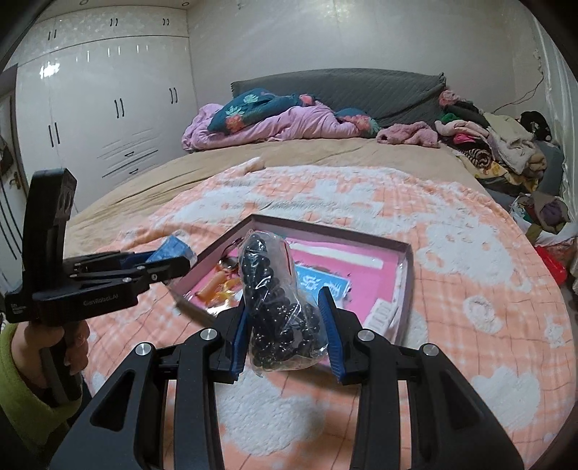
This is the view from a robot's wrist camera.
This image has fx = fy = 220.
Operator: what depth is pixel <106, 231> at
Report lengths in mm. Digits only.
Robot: 560
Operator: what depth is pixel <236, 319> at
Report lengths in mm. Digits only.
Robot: 84
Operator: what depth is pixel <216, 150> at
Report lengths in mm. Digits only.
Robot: 1465
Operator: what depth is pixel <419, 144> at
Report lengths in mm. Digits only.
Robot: 1126
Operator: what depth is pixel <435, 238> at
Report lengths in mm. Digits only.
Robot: 369
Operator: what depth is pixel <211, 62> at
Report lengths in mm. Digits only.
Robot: 2017
